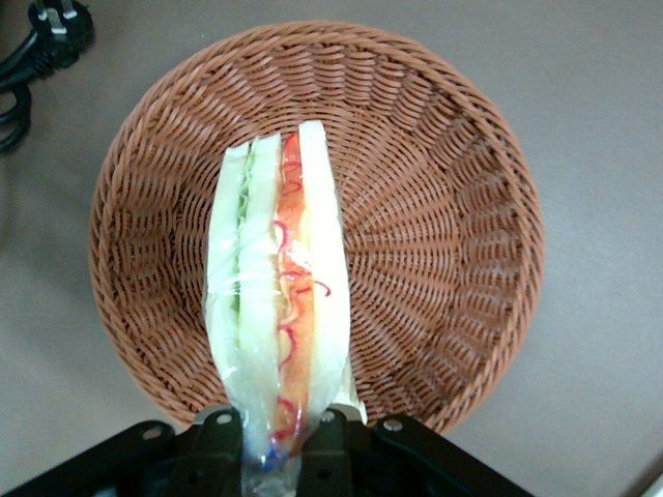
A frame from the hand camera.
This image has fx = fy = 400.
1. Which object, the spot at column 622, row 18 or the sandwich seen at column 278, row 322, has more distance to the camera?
The spot at column 622, row 18
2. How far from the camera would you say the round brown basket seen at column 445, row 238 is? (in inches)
Approximately 11.5 inches
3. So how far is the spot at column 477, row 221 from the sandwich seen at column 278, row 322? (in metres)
Approximately 0.199 metres
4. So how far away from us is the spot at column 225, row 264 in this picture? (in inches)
Approximately 5.6 inches
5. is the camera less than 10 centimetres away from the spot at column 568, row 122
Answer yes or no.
No
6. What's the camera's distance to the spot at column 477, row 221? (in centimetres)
Approximately 28.1 centimetres
